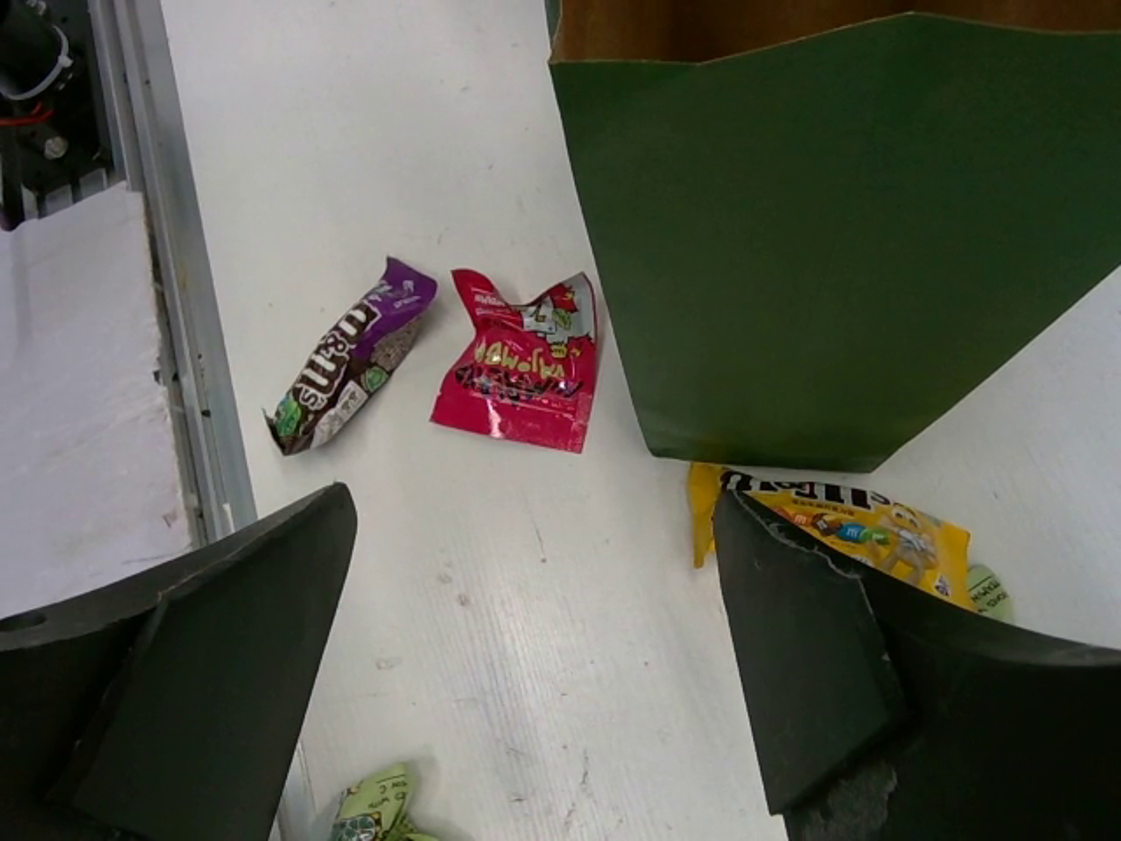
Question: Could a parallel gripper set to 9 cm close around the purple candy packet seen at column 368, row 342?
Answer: yep

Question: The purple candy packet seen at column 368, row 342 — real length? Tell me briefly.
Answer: I'd guess 12.5 cm.

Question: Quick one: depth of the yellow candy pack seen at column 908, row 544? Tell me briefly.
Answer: 28.8 cm, roughly.

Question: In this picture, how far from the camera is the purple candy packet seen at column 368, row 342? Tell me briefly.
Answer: The camera is 39.0 cm from the purple candy packet seen at column 368, row 342.

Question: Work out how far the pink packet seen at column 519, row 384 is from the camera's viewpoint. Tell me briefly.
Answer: Estimated at 38.3 cm.

